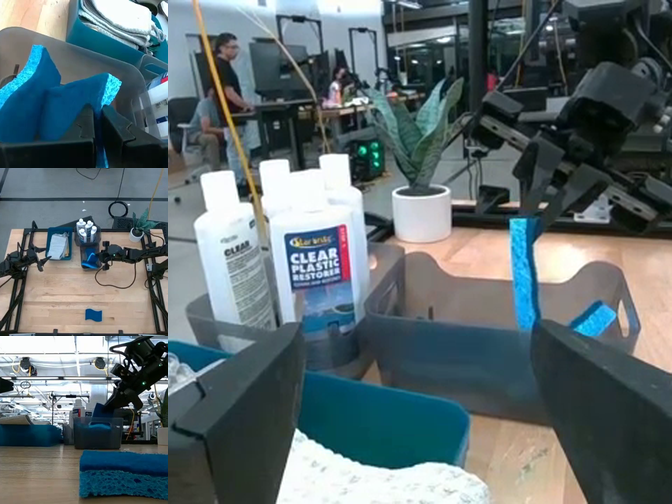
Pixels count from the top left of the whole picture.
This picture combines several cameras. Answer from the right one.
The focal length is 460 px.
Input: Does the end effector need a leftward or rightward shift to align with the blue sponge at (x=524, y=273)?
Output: That's right.
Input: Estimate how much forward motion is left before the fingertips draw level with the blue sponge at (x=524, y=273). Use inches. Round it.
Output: That'd be 9 in.
